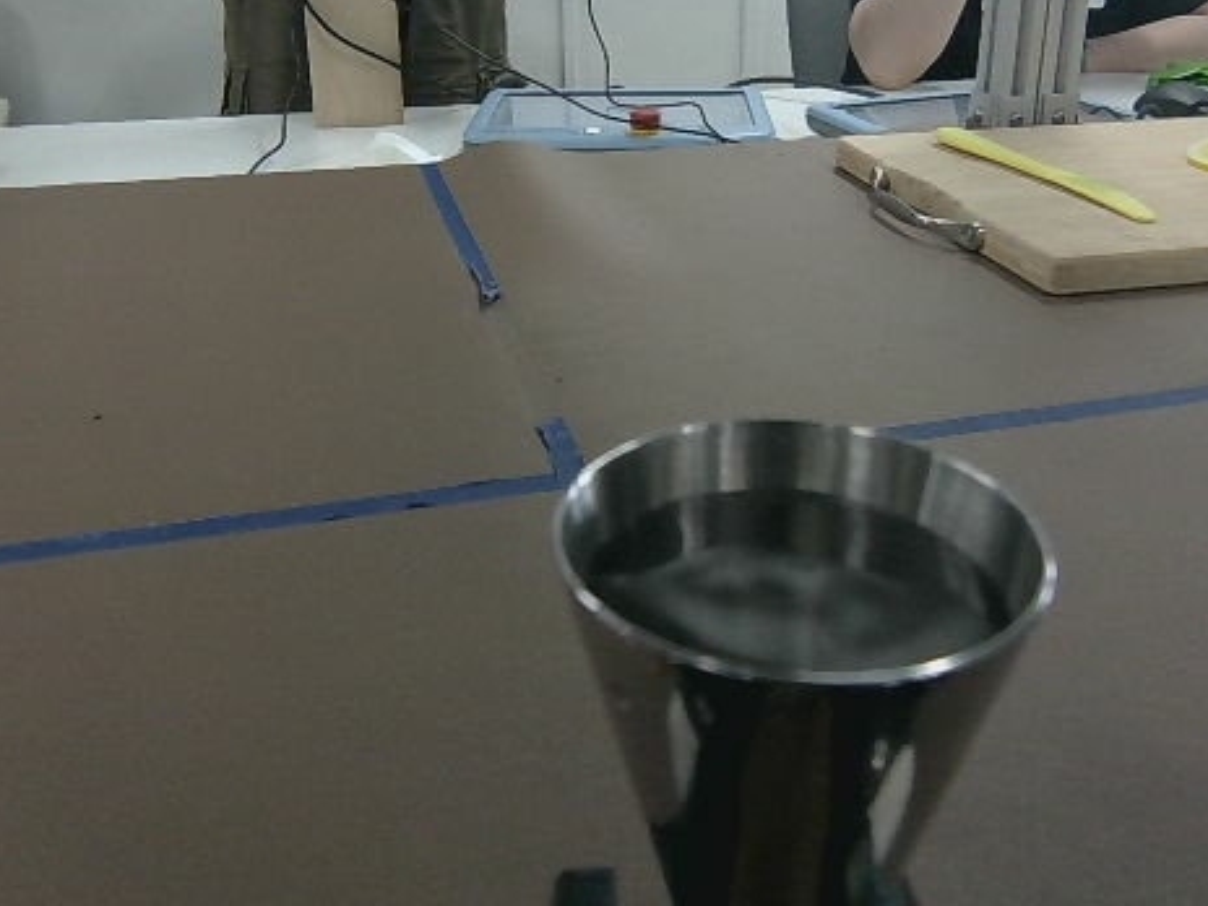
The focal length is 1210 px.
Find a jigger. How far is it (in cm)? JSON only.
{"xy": [810, 600], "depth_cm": 18.2}
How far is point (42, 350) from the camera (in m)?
0.458
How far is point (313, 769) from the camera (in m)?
0.250
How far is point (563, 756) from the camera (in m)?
0.255
